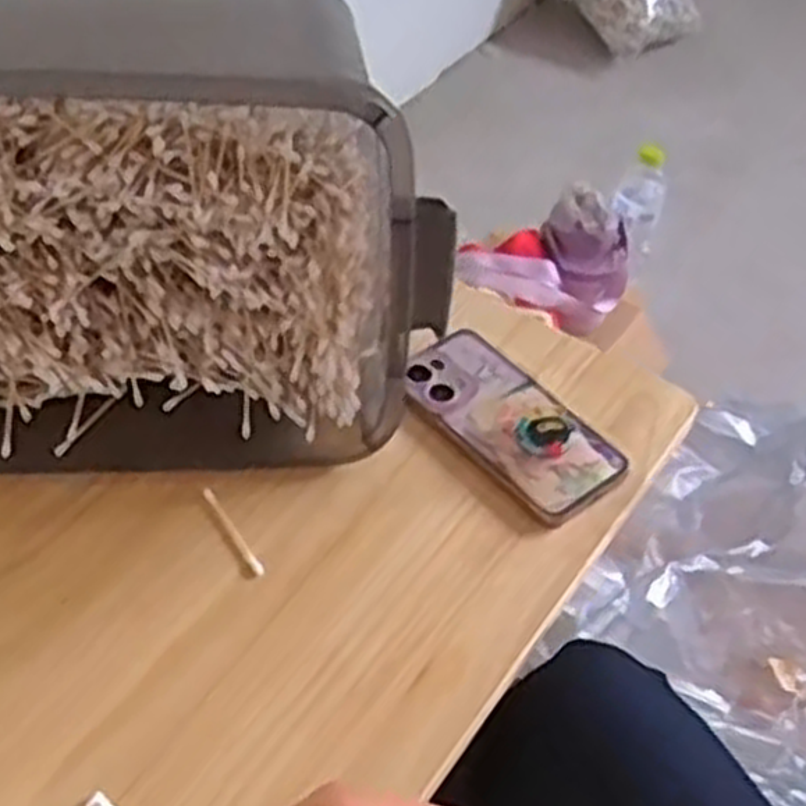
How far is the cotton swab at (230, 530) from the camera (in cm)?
65.8
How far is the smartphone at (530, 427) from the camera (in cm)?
71.7
